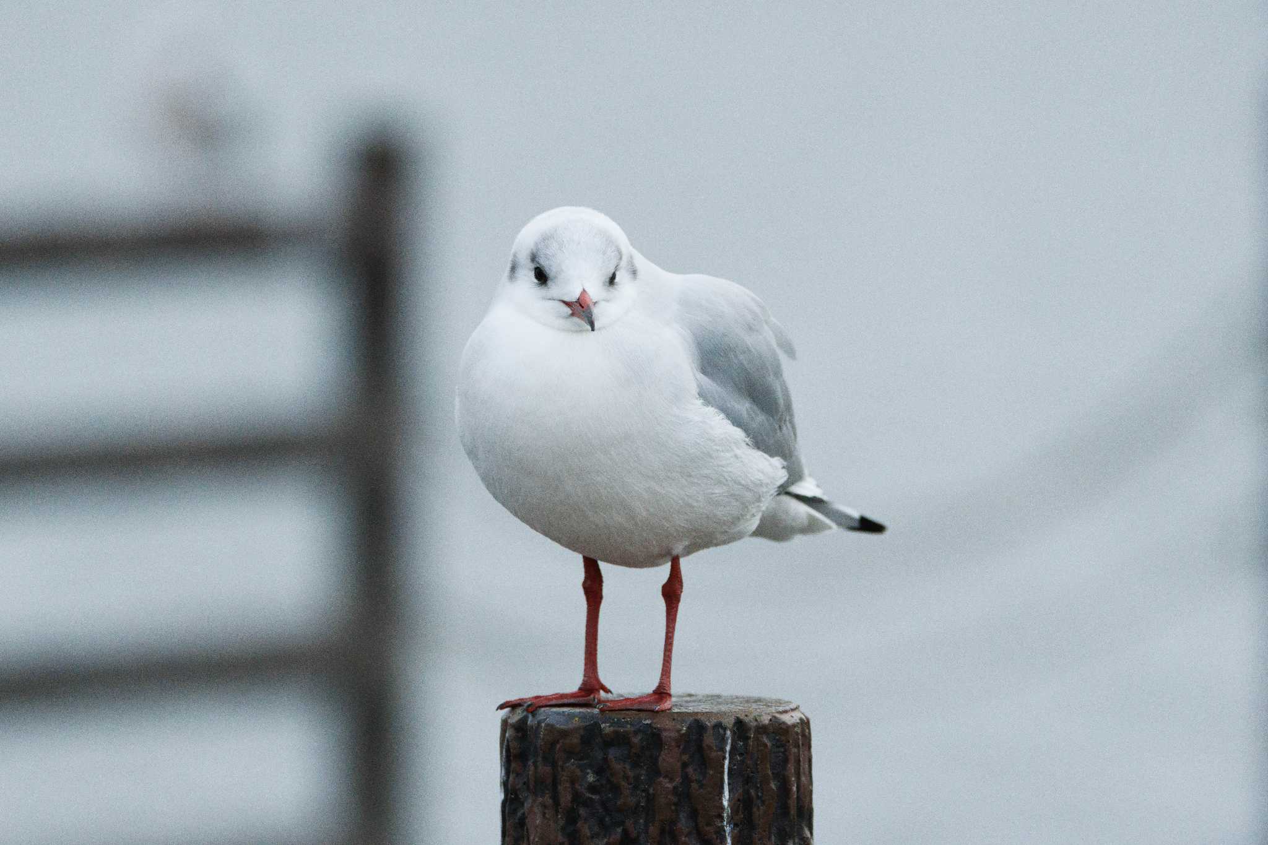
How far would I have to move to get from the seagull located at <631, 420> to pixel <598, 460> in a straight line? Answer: 2.6 centimeters
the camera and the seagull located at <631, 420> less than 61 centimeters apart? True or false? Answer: False
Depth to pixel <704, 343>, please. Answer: 125.4 centimeters
